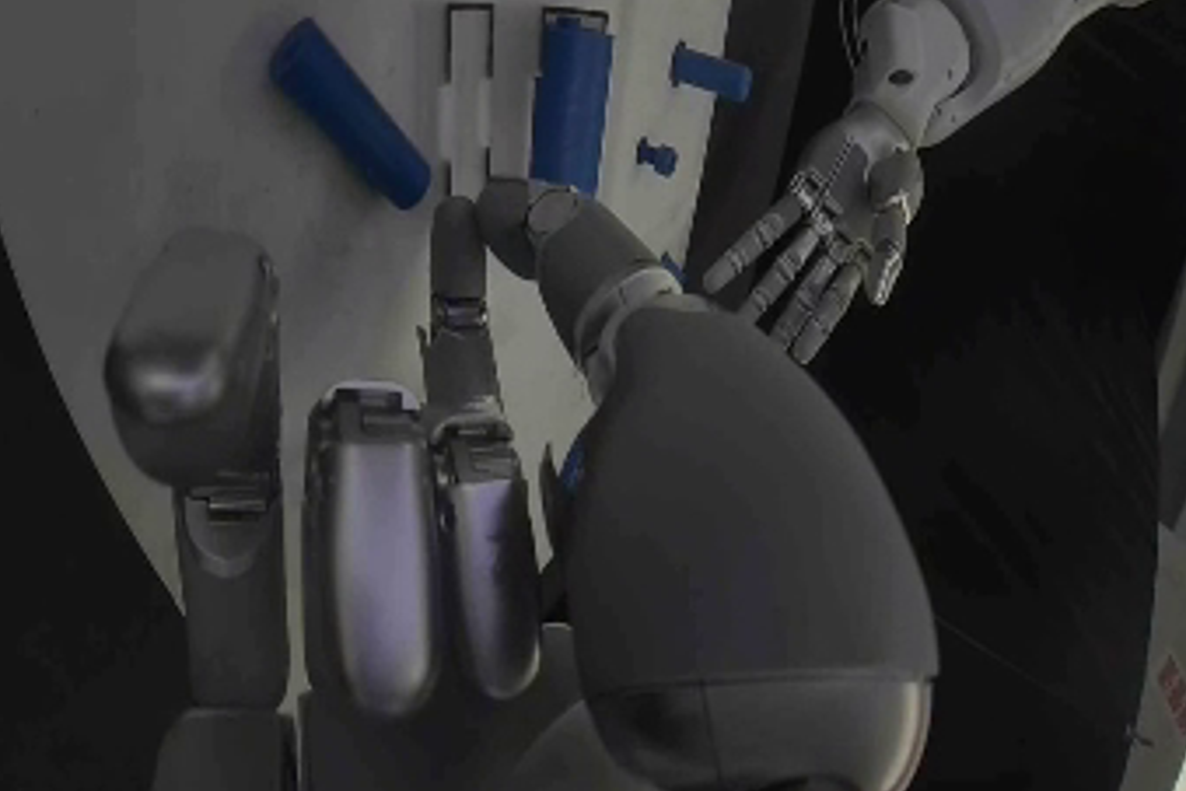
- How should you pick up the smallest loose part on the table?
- Pinch it gently between the fingertips so it doesn't slip or get knocked off the edge.
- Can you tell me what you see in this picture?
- A grey robotic hand reaches over a pale work surface holding several blue parts, while a second robotic hand hangs open over to the right.
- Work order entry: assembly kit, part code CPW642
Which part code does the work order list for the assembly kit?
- The work order lists part code CPW642.
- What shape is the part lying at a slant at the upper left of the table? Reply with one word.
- Cylindrical
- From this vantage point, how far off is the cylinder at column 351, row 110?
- approx. 10.6 cm
